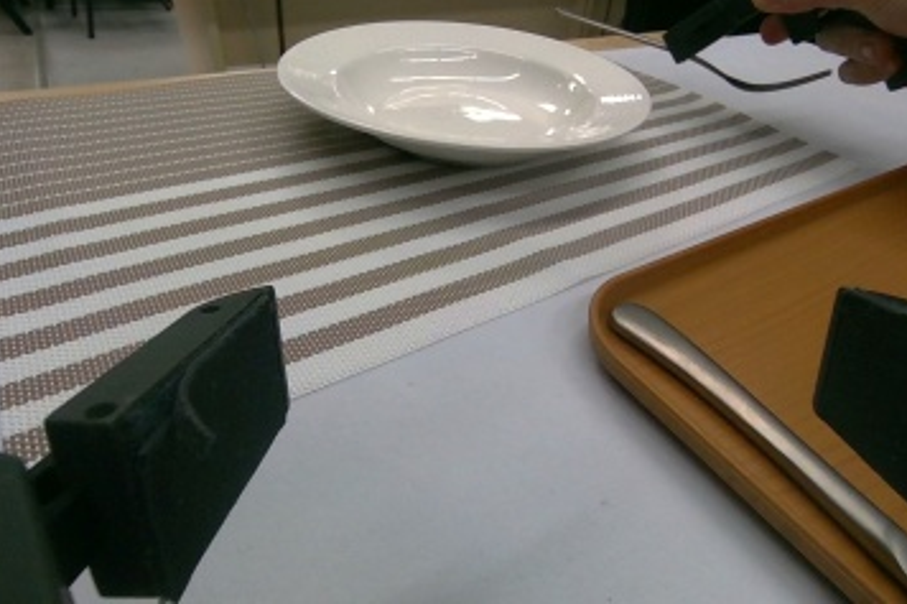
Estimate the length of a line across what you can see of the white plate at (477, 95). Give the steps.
True span ≈ 20.1 cm
Opposite edges: (278, 70), (644, 115)
Span in the image = √((644 - 278)² + (115 - 70)²) = 369 px
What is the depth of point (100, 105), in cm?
32.3
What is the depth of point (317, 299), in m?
0.209
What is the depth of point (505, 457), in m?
0.164
